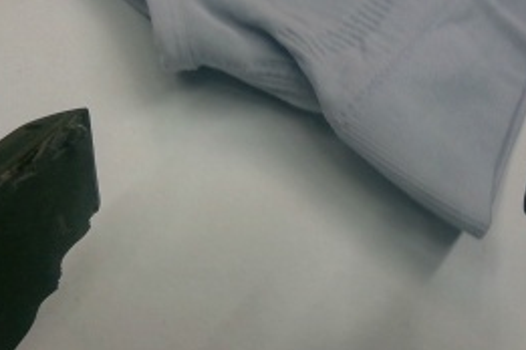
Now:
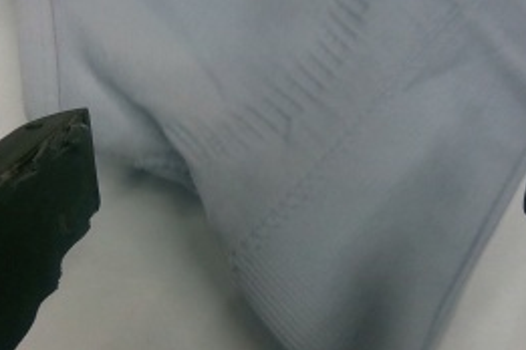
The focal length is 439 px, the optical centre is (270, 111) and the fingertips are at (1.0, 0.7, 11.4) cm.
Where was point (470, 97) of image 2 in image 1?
[483, 39]
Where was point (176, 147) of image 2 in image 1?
[287, 46]
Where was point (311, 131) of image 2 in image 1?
[379, 47]
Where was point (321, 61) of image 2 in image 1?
[373, 9]
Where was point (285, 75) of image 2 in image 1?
[350, 16]
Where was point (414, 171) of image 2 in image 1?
[456, 79]
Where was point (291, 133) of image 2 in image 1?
[365, 46]
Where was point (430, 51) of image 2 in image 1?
[449, 6]
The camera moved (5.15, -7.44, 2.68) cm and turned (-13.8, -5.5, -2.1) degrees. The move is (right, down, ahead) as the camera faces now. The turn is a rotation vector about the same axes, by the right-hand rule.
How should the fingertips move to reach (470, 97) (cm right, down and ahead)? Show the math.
Same point in image 1: (483, 39)
Lens distortion: small
With the camera's turn undone = (483, 39) rotated by (13.8, 5.5, 2.1) degrees = (561, -74)
Parallax in y = -74 - 97 = -171 px
Pixels from centre = -74 - 111 = -185 px
Depth = (focal length * move down - pixels from centre * move ahead) / parallax = (439 * (-7.44) - (-185) * 2.68) / (-171) = (-3266.16 - (-495.8)) / (-171) = -2770.36 / (-171) = 16.2 cm
Right of the camera = (x - centre x) * depth / focal length = (470 - 270) * 16.2 / 439 = 7.4 cm
Down from the camera = (y - centre y) * depth / focal length = (97 - 111) * 16.2 / 439 = -0.5 cm
From the fingertips = (right, down, depth) - fingertips = (7.4, -0.5, 16.2) - (1.0, 0.7, 11.4) = (6.4, -1.2, 4.8) cm
Between the fingers? no
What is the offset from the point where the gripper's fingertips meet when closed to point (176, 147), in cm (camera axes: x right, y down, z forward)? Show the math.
Same point in image 1: (287, 46)
Lens distortion: small
With the camera's turn undone = (287, 46) rotated by (13.8, 5.5, 2.1) degrees = (337, -68)
Parallax in y = -68 - 147 = -215 px
Pixels from centre = -68 - 111 = -179 px
Depth = (focal length * move down - pixels from centre * move ahead) / parallax = (439 * (-7.44) - (-179) * 2.68) / (-215) = (-3266.16 - (-479.72)) / (-215) = -2786.44 / (-215) = 13.0 cm
Right of the camera = (x - centre x) * depth / focal length = (176 - 270) * 13.0 / 439 = -2.8 cm
Down from the camera = (y - centre y) * depth / focal length = (147 - 111) * 13.0 / 439 = 1.1 cm
From the fingertips = (right, down, depth) - fingertips = (-2.8, 1.1, 13.0) - (1.0, 0.7, 11.4) = (-3.8, 0.4, 1.6) cm
Between the fingers? maybe
